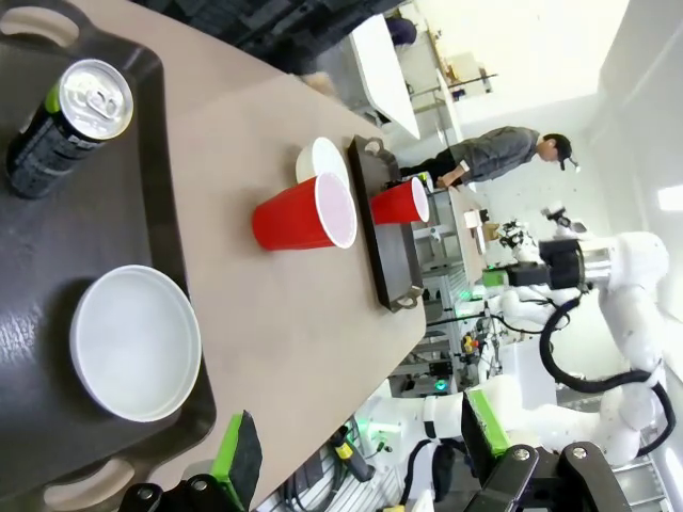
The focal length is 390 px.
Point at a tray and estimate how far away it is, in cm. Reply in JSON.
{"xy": [110, 219], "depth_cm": 30.1}
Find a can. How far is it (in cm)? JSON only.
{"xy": [83, 112], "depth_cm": 18.4}
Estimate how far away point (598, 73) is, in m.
3.041
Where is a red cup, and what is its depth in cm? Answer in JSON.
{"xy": [312, 216], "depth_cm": 42.0}
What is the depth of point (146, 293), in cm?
30.1
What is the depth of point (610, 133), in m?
3.137
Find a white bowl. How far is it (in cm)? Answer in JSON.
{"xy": [136, 341], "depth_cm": 29.6}
